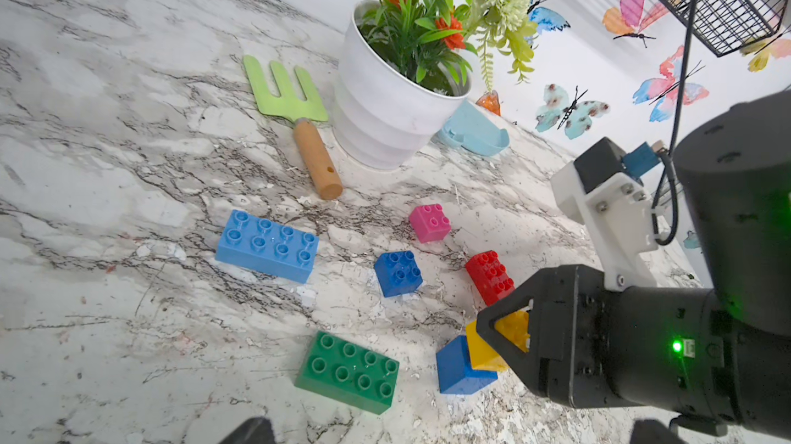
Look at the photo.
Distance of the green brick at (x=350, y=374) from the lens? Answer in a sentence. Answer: The picture puts the green brick at (x=350, y=374) at a depth of 0.248 meters.
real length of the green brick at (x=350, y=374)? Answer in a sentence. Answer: The object referred to as the green brick at (x=350, y=374) is roughly 0.063 meters long.
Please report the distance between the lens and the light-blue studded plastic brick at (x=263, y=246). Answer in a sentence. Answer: The depth of the light-blue studded plastic brick at (x=263, y=246) is 0.262 meters.
